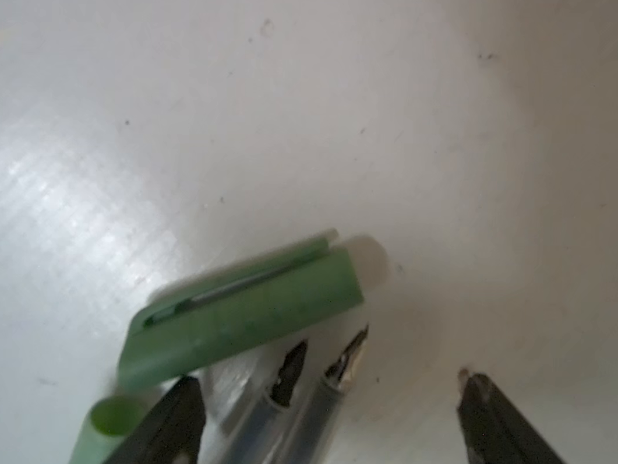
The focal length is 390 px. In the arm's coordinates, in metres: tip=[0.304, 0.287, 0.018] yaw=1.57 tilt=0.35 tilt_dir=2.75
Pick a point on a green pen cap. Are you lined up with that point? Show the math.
Green pen cap: at (244, 314)
Spot straight below the gripper: (325, 373)
Error right in the image ~ -0.020 m
Error up in the image ~ 0.021 m
Image right, in the arm's axes = (cos(yaw), sin(yaw)) = (cos(1.57), sin(1.57)) = (0.001, 1.000)
Image up, in the arm's axes = (-sin(yaw), cos(yaw)) = (-1.000, 0.001)
Move = error right * image right + error up * image up = -0.020 * (0.001, 1.000) + 0.021 * (-1.000, 0.001) = (-0.021, -0.020) m
New position = tip + move = (0.304, 0.287) + (-0.021, -0.020) = (0.283, 0.267) m
Length of the move = sqrt((-0.021)**2 + (-0.020)**2) = 0.029 m
Lined up (within 0.02 m)? 0.029 >= 0.02, so no
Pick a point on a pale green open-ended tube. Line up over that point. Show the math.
Pale green open-ended tube: at (99, 435)
Spot straight below the gripper: (325, 373)
Error right in the image ~ -0.053 m
Error up in the image ~ -0.004 m
Image right, in the arm's axes = (cos(yaw), sin(yaw)) = (cos(1.57), sin(1.57)) = (0.001, 1.000)
Image up, in the arm's axes = (-sin(yaw), cos(yaw)) = (-1.000, 0.001)
Move = error right * image right + error up * image up = -0.053 * (0.001, 1.000) + (-0.004) * (-1.000, 0.001) = (0.004, -0.053) m
New position = tip + move = (0.304, 0.287) + (0.004, -0.053) = (0.308, 0.234) m
Length of the move = sqrt(0.004**2 + (-0.053)**2) = 0.053 m
Already lined up (within 0.02 m)? 0.053 >= 0.02, so no
